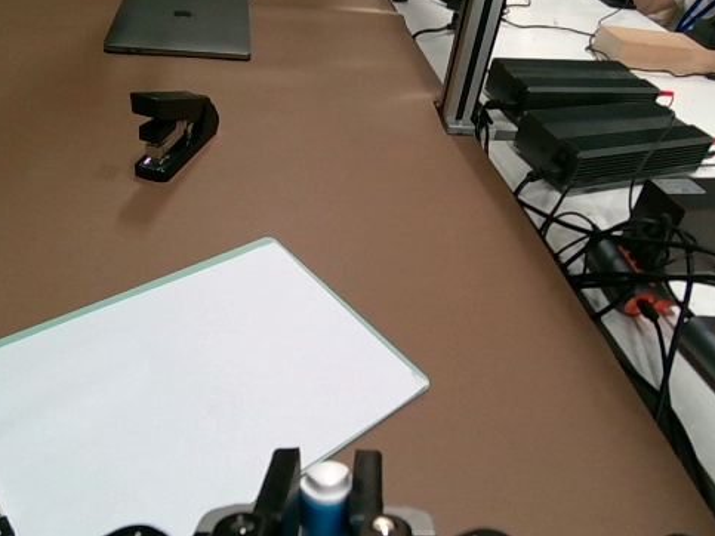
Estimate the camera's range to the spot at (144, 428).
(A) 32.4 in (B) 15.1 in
(B) 15.1 in
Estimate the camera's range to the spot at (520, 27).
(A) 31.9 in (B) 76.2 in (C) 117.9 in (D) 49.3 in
(D) 49.3 in
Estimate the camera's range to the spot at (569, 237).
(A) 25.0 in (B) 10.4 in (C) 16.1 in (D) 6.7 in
(A) 25.0 in
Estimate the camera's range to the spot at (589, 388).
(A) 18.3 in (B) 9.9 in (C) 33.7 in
(A) 18.3 in
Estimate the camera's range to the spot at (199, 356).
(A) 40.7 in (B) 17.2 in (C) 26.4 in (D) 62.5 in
(B) 17.2 in
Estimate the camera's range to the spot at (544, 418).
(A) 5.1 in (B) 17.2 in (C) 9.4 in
(B) 17.2 in
